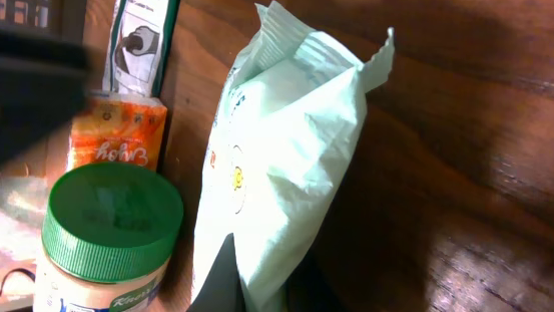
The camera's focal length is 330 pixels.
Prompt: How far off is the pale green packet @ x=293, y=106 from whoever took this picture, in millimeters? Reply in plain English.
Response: The range from the camera to the pale green packet @ x=293, y=106 is 75 mm.

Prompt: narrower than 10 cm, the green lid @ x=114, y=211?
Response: Yes.

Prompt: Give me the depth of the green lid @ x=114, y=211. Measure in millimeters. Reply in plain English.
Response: In this image, the depth of the green lid @ x=114, y=211 is roughly 161 mm.

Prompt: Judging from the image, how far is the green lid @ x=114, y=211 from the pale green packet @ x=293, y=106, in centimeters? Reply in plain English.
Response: The distance from the green lid @ x=114, y=211 to the pale green packet @ x=293, y=106 is 12.4 cm.

